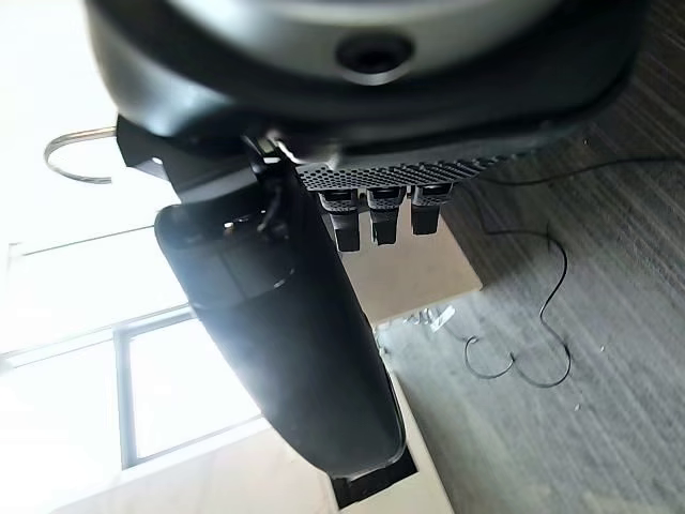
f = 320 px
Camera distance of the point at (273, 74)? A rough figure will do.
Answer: 0.05 metres
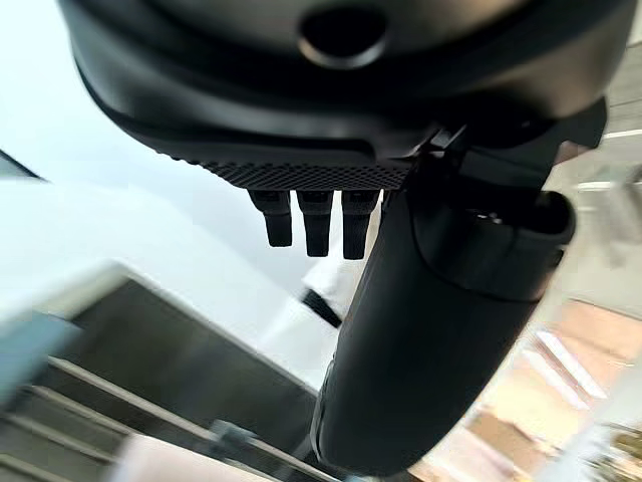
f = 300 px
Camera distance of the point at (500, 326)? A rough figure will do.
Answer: 0.06 metres
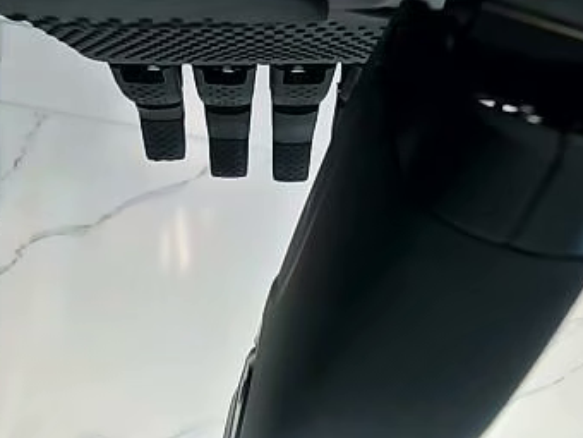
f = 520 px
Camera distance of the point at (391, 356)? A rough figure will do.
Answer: 0.07 metres
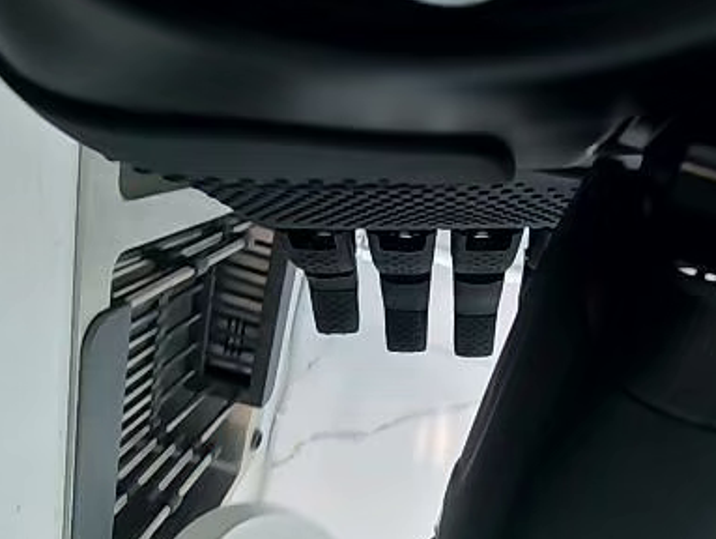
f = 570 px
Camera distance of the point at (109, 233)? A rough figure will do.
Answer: 0.24 metres
